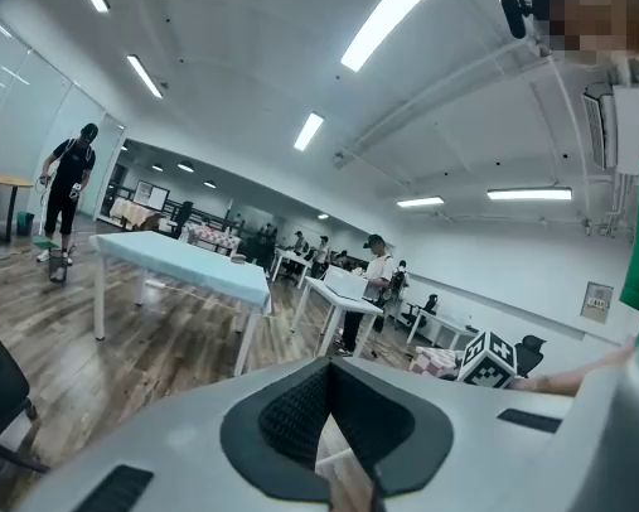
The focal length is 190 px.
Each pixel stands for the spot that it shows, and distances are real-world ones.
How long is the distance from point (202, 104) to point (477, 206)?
254.44 inches

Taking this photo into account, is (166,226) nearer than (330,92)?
No

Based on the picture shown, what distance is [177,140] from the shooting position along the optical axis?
131.25 inches

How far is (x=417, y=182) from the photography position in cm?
394.9

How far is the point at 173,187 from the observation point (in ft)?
15.59

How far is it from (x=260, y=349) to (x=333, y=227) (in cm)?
427.6

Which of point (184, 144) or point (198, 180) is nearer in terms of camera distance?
point (184, 144)

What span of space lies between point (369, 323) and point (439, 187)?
134.98 inches

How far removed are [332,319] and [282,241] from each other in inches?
159.32

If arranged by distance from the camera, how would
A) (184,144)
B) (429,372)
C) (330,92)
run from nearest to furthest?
(429,372) < (330,92) < (184,144)

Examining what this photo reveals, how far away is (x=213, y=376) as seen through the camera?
3.720 ft

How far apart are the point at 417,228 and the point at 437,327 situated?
2.85m

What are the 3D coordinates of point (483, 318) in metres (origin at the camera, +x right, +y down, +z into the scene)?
(3.130, 1.168, 2.834)

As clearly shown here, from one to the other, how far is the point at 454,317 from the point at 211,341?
430.8 centimetres

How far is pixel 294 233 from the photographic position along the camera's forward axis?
5545 mm

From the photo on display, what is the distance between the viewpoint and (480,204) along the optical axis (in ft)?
10.80

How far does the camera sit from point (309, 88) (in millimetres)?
2597

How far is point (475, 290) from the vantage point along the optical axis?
3.15 metres

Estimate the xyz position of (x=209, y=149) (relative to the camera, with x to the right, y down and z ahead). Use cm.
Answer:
(-243.2, -237.8, 364.1)

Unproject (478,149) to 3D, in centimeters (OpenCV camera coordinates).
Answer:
(238.6, -166.0, 217.4)

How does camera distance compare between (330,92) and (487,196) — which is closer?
(330,92)

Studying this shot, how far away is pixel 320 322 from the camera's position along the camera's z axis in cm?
304.5

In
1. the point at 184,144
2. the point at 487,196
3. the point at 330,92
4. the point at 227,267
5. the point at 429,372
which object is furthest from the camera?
the point at 184,144
